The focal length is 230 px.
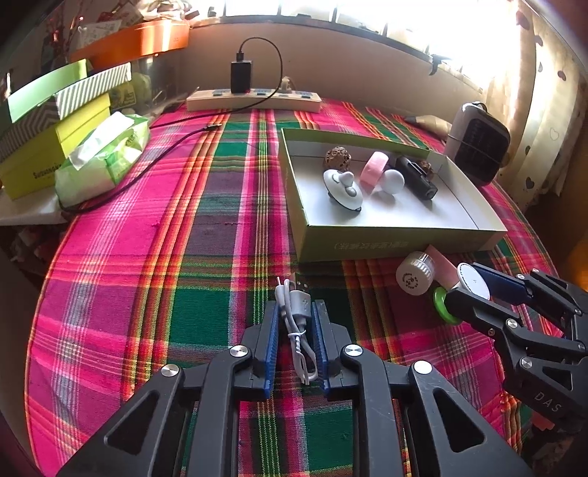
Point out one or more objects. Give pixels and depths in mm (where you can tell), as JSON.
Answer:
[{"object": "coiled white USB cable", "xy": [298, 303]}, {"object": "tissue pack", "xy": [103, 158]}, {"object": "power strip", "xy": [252, 98], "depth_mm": 335}]

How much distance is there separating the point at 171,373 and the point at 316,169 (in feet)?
0.72

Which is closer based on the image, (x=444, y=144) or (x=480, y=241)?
(x=480, y=241)

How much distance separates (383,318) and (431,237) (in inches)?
2.84

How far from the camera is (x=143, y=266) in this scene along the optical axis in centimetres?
13.7

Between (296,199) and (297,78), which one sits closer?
(296,199)

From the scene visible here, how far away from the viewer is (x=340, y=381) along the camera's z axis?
0.221 ft

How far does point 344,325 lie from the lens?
5.18 inches

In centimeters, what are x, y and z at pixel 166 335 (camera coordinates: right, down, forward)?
(-7.6, 5.1, 11.2)

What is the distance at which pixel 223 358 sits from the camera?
0.07 m

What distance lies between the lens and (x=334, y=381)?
6.7 cm

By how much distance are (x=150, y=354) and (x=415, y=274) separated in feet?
0.57

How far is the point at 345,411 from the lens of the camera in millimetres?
99

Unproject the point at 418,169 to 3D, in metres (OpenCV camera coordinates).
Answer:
(0.149, -0.096, 0.230)

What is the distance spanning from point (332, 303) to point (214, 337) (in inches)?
2.98

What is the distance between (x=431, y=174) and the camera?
0.782 feet

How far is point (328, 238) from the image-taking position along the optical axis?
136 millimetres

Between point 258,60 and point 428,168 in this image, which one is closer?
point 428,168
